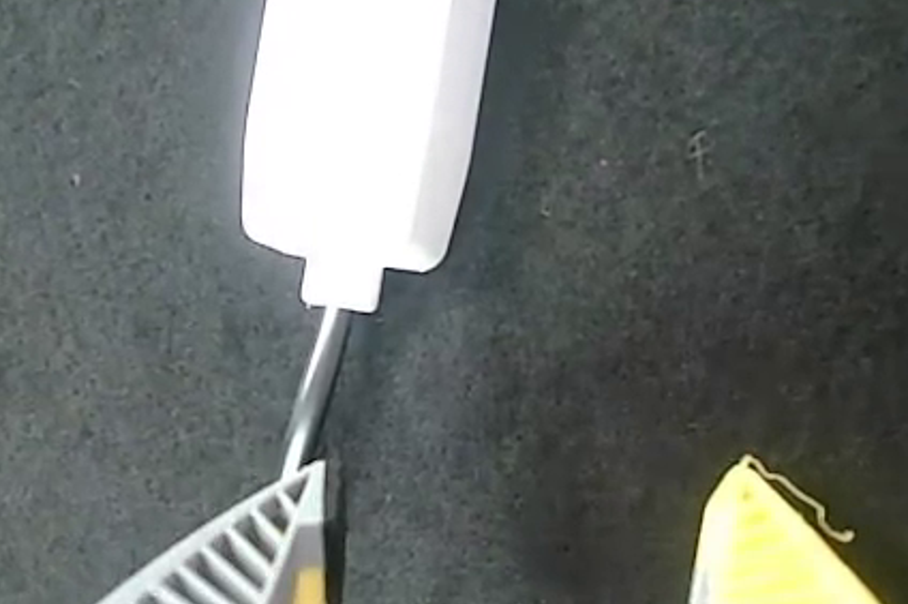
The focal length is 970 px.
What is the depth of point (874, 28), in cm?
13.0
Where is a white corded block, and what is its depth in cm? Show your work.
Position in the image: (367, 84)
Opposite edges: (250, 84), (477, 120)
Size in the image = √((477 − 250)² + (120 − 84)²) = 230 px
Physical size ≈ 3.4 cm
Distance from the camera = focal length × physical size / size in the image = 970 × 3.4 / 230 = 14.3 cm
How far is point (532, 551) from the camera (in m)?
0.14
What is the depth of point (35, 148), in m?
0.18
